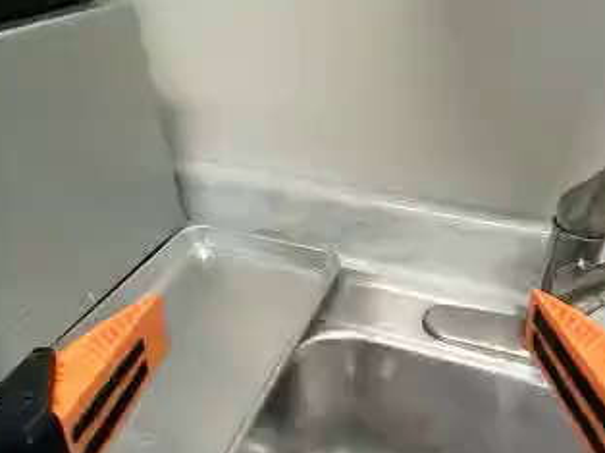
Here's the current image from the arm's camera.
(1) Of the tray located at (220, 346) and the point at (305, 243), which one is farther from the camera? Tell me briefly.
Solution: The point at (305, 243) is further away.
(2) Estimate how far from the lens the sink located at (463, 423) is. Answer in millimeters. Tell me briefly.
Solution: 471 mm from the camera.
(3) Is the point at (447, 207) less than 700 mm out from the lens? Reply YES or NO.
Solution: YES
